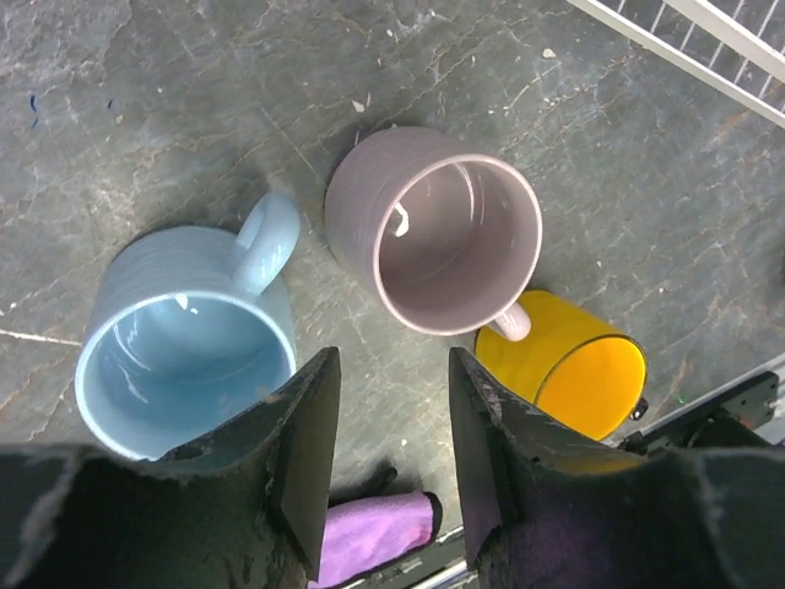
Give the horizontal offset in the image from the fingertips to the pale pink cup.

That's 2.6 cm to the right.

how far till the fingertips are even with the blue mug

8.1 cm.

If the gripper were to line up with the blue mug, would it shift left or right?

Left!

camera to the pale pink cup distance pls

That's 31.4 cm.

